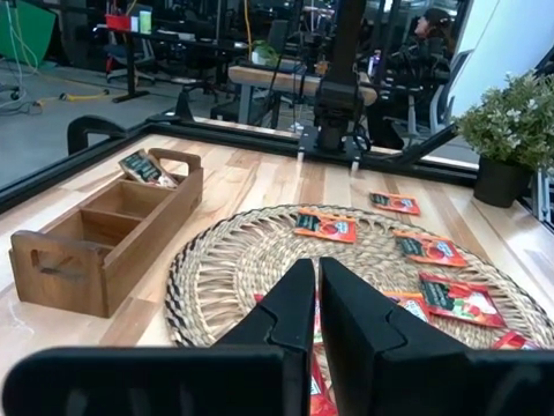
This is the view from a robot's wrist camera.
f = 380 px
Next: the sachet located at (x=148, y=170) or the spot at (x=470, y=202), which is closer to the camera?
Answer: The sachet located at (x=148, y=170).
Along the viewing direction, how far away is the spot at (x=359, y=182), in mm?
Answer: 738 millimeters.
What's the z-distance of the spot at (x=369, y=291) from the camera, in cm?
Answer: 8.1 centimeters.
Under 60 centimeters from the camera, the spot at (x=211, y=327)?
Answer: Yes.
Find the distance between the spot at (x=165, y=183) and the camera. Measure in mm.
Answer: 510 millimeters.
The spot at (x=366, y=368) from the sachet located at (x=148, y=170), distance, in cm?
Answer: 48.8 centimeters.
